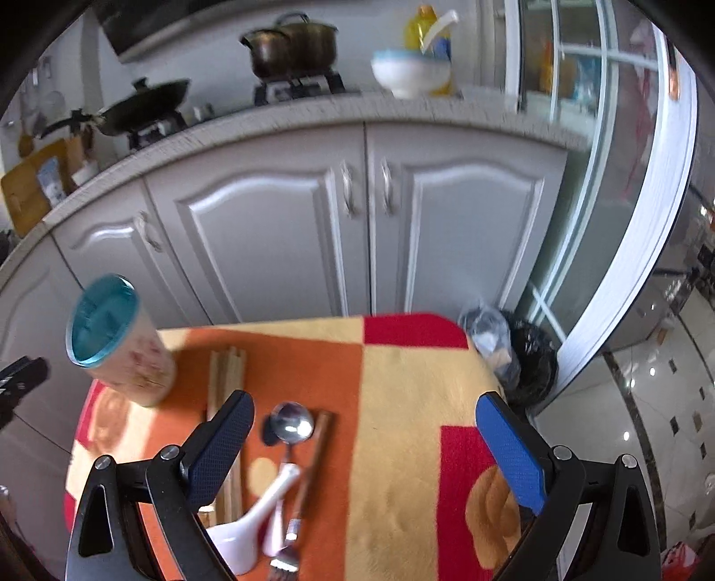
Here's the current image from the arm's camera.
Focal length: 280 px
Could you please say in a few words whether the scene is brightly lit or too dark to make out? Brightly lit
Tell me the distance from the viewpoint to the white spoon at (250, 518). Report lengths in m. I'd say 0.186 metres.
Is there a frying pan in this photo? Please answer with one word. Yes
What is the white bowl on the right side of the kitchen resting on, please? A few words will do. On the countertop
Checking: how far is the spot at (292, 425) from my camera right now, in m? Depth: 0.247 metres.
